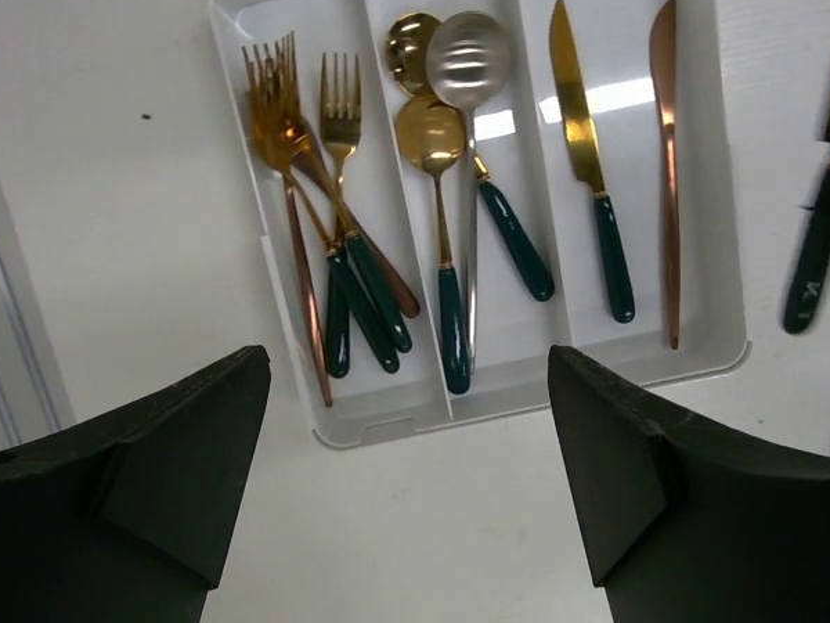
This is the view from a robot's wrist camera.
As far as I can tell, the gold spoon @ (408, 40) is 30.3 cm from the camera.
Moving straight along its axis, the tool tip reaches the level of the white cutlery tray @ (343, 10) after 24.1 cm.
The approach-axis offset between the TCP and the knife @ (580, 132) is 20.0 cm.
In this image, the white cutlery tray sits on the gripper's left.
